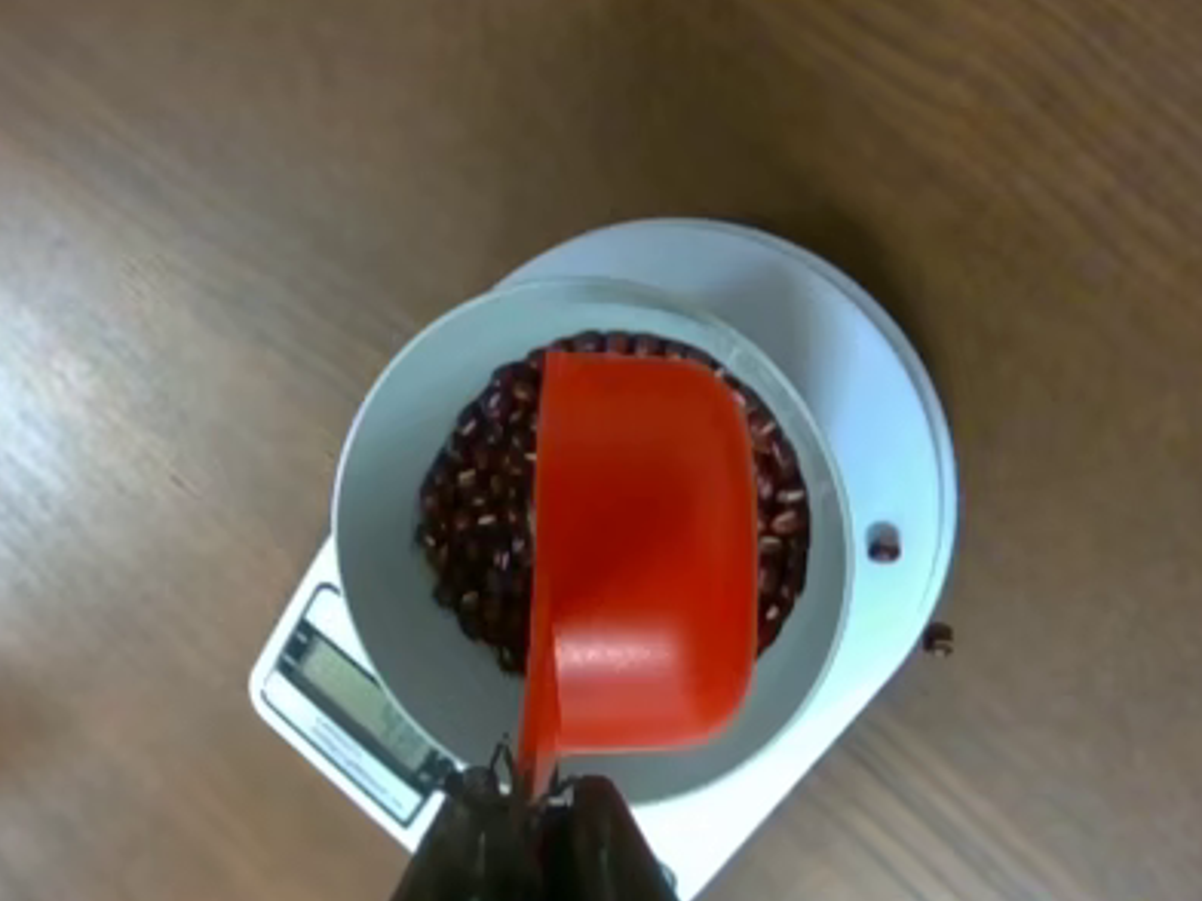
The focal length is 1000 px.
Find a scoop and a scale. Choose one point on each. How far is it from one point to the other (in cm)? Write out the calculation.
Scoop: pixel (645, 507), depth ~ 12.1 cm
Scale: pixel (740, 274), depth ~ 24.8 cm
Gap in the image plane ~ 6.3 cm
Depth gap = 24.8 - 12.1 = 12.7 cm
Total distance = sqrt(gap in the image plane**2 + depth gap**2) = sqrt(6.3**2 + 12.7**2) = 14.2 cm
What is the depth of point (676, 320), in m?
0.223
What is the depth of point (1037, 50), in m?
0.257
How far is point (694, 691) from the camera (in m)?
0.122
